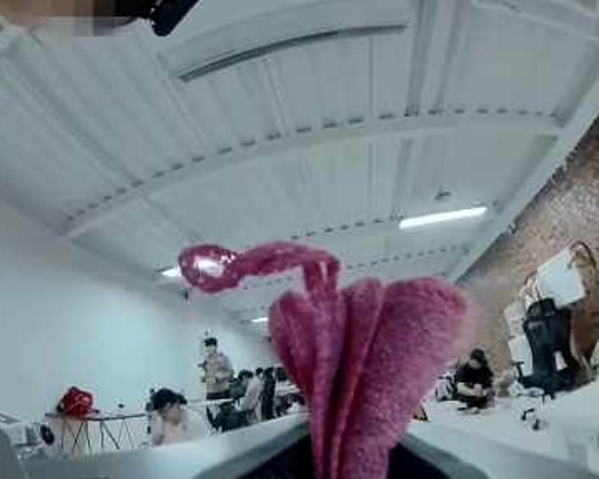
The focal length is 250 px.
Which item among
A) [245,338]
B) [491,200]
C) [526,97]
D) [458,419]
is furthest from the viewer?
[245,338]

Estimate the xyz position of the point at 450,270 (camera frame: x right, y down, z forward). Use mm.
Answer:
(3619, 648, 5325)

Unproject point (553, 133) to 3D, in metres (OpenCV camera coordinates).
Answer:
(2.592, -1.301, 1.825)

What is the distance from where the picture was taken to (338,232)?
3744 mm

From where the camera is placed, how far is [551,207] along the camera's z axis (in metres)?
2.084

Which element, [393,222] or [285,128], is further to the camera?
[393,222]

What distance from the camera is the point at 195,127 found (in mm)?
2131

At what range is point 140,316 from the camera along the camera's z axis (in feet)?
11.935

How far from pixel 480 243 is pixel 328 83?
385.0cm

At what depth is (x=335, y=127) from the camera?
7.339ft

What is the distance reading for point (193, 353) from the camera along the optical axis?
4529 millimetres

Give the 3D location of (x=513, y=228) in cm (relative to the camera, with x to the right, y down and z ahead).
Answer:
(307.2, -29.2, 288.6)

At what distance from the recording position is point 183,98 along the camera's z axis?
6.183ft

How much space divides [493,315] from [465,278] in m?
1.222

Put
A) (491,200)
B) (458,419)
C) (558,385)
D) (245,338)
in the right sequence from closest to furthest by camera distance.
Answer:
(558,385), (458,419), (491,200), (245,338)

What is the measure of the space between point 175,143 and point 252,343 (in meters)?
5.761

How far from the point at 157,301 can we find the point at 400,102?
4.538m

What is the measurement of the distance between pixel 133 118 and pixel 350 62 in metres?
1.766

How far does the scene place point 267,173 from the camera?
2695 mm

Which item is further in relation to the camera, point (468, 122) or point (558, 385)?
point (468, 122)

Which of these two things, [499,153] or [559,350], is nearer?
[559,350]

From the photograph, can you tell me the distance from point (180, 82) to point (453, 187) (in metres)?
3.201

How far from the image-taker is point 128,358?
3112 millimetres
